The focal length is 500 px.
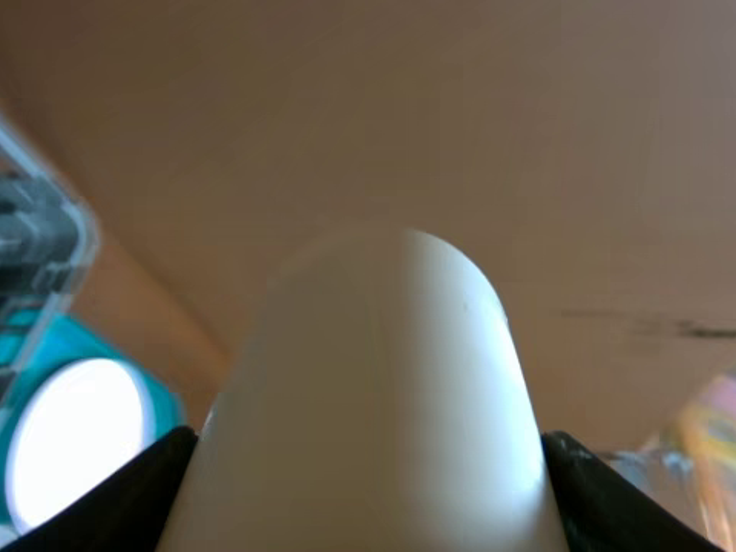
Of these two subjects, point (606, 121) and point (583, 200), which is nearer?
point (606, 121)

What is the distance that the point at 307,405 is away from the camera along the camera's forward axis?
7.5 centimetres

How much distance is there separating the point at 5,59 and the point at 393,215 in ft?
1.211

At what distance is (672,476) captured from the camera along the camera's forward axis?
3.187 ft

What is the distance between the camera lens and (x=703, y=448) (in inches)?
38.36

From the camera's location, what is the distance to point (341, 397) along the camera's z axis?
0.075 m

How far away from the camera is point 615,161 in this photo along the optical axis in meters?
0.419

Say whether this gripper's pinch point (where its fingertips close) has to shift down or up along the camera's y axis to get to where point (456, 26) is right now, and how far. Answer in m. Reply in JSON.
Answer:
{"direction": "up", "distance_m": 0.209}

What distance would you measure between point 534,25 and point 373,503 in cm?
36.0

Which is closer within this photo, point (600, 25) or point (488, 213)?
point (600, 25)

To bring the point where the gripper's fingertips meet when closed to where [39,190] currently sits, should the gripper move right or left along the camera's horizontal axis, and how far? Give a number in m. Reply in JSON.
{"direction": "left", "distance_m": 0.246}

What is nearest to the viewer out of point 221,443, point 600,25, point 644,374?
point 221,443

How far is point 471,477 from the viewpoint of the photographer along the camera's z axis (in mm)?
68

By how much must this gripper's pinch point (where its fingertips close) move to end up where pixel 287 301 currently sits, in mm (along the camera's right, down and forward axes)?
(-15, -29, 4)

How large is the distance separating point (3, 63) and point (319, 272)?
1.561 feet

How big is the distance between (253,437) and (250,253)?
1.802 feet

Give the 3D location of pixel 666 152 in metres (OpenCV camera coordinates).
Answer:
(0.243, -0.101, 0.405)

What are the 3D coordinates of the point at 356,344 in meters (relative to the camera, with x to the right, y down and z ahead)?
(-0.002, 0.011, 0.084)

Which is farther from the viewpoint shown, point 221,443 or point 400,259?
point 400,259

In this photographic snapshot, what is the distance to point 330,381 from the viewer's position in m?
0.078

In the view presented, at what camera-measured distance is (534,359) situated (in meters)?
0.731

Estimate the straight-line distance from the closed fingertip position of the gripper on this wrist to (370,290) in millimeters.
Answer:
31

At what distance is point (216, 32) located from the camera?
377 mm

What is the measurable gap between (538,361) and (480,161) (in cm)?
39.9

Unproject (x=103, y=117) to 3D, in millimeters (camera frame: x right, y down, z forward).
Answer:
(-245, -147, 458)

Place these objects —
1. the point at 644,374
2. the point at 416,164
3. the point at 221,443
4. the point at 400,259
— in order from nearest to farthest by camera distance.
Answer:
the point at 221,443, the point at 400,259, the point at 416,164, the point at 644,374

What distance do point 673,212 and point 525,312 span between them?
219 mm
